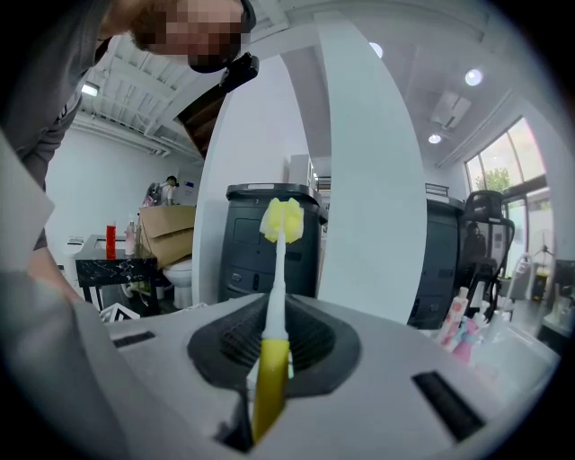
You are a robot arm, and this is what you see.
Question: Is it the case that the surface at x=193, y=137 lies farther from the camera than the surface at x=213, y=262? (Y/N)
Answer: Y.

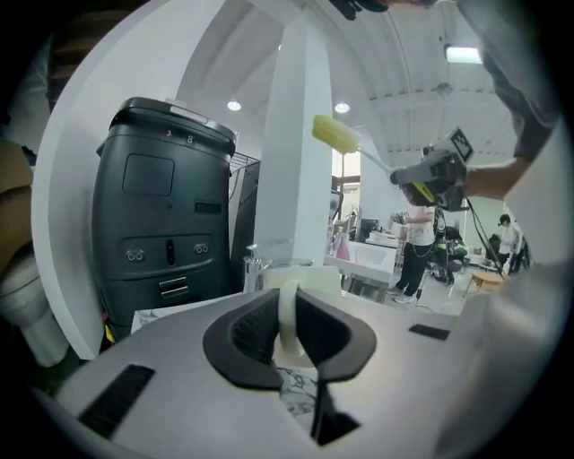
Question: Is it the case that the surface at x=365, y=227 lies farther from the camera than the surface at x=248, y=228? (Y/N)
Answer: Y.

